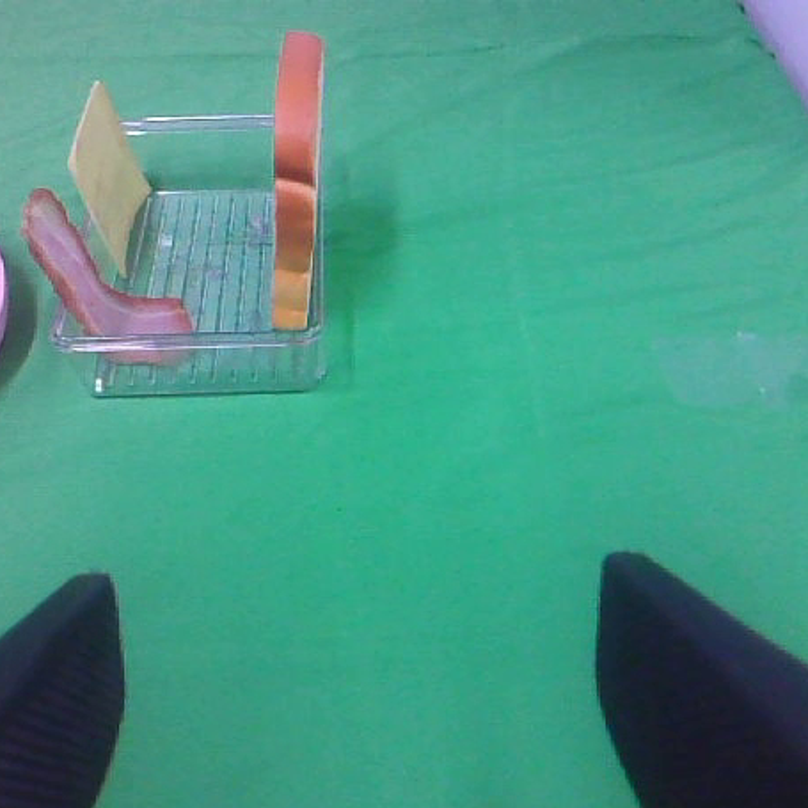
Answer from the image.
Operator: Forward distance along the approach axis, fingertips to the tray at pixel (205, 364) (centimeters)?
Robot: 33.3 cm
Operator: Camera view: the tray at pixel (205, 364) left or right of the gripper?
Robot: left
